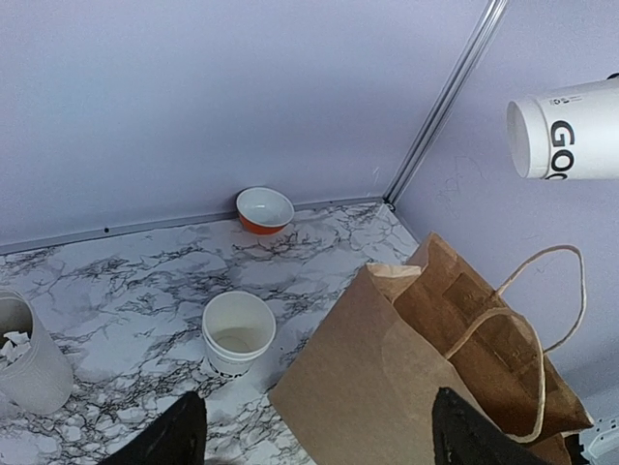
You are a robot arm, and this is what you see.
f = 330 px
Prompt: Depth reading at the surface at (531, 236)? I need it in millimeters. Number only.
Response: 629

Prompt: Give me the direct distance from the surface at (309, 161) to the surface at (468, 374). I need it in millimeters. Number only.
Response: 543

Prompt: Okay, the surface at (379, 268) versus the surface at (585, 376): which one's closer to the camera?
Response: surface at (379, 268)

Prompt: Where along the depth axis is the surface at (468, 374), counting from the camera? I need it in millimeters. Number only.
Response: 314

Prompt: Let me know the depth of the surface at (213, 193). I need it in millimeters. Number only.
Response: 641

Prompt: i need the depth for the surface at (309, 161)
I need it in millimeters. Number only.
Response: 711

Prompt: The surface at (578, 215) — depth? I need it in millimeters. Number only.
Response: 528

